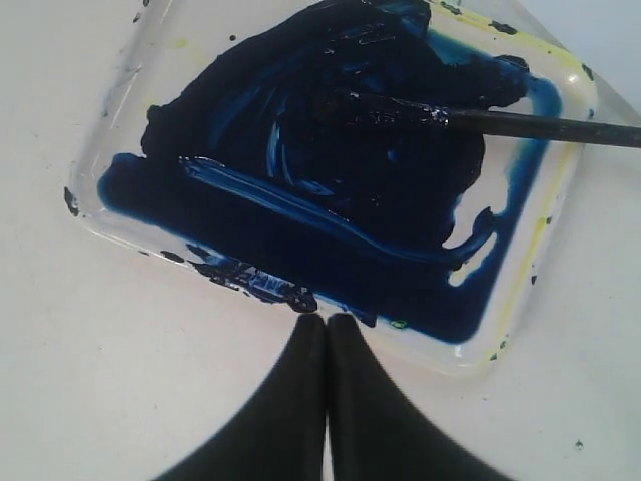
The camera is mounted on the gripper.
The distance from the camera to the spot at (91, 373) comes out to 276 millimetres.
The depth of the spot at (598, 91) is 293 millimetres.
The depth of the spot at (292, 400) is 79 millimetres.
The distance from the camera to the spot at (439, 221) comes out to 287 millimetres.
